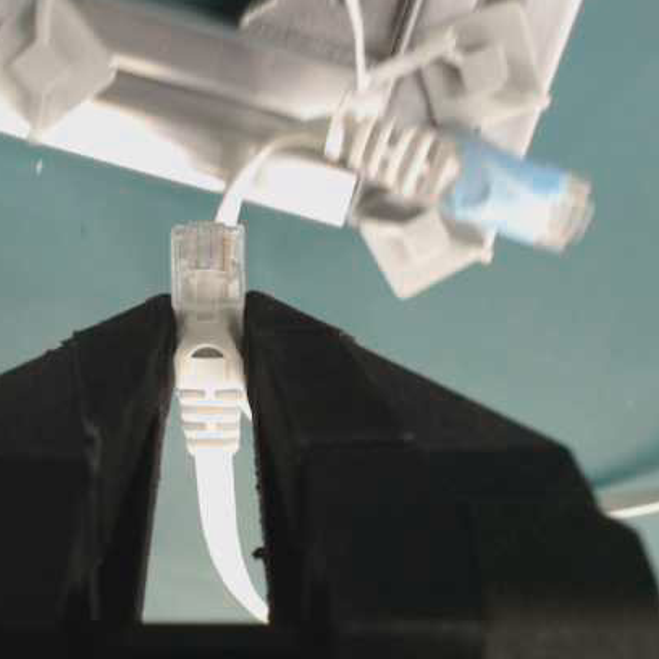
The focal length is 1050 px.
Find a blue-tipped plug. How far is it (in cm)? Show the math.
Location: (512, 193)
Opposite edges: (457, 174), (585, 227)
Span in the image = √((585 − 457)² + (227 − 174)²) = 139 px
True span ≈ 2.3 cm
Distance = focal length × true span ÷ span in the image = 1050 × 2.3 ÷ 139 = 17.4 cm
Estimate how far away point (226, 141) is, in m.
0.201
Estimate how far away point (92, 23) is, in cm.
19.3
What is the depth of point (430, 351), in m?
0.243
